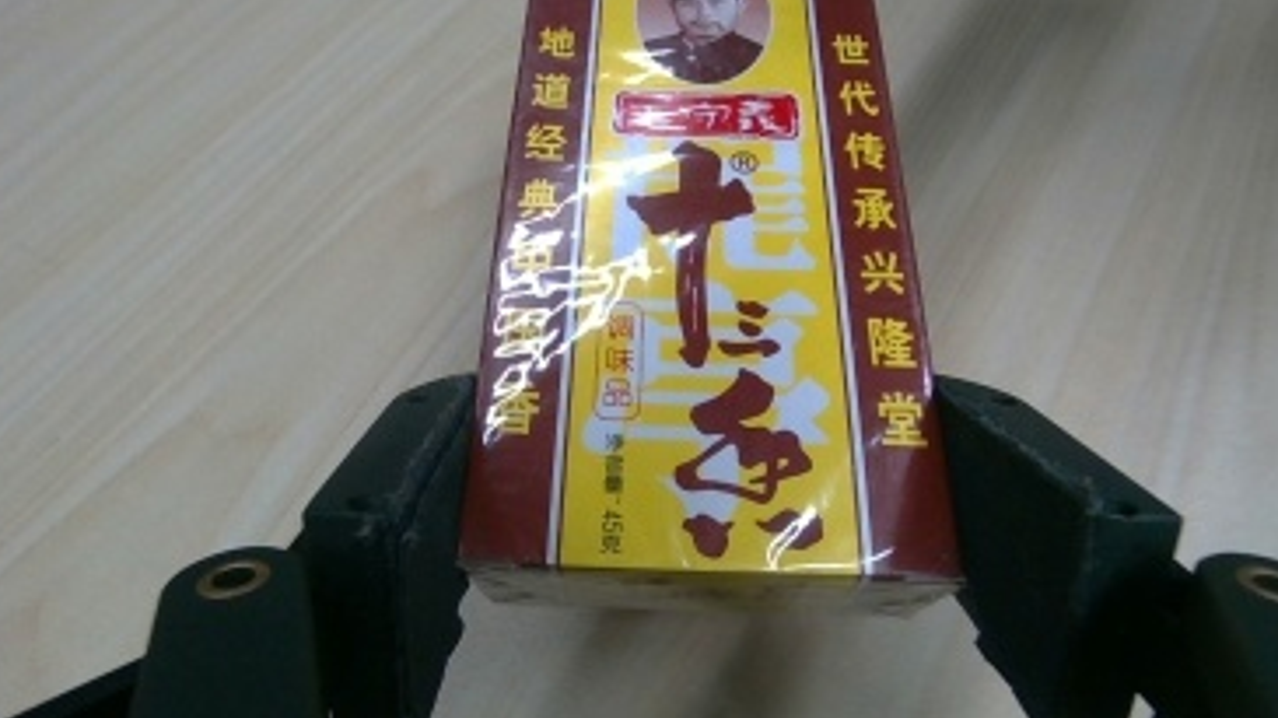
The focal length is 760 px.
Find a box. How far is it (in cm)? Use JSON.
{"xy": [709, 457], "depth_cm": 7.9}
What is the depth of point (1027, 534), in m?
0.07
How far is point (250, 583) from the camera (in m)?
0.07
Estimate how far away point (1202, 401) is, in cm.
14.5
